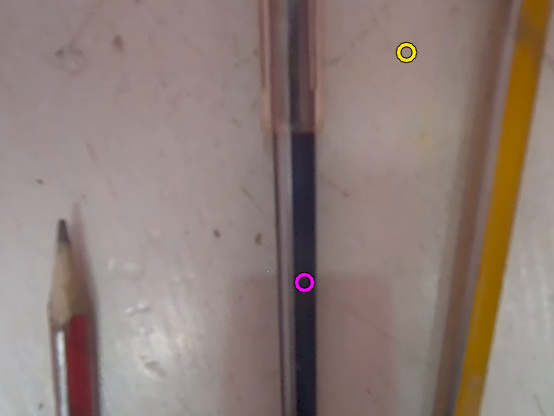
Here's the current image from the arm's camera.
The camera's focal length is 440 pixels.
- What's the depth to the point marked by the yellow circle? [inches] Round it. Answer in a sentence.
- The point marked by the yellow circle has a depth from the camera of 3 inches.
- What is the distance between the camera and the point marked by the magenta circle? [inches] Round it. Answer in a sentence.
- The estimated depth of the point marked by the magenta circle from the camera is 3 inches.
